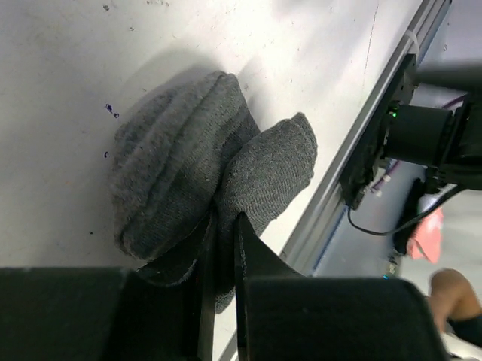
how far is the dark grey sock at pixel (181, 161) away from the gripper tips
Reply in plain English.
The dark grey sock at pixel (181, 161) sits 4.7 cm from the gripper's fingertips.
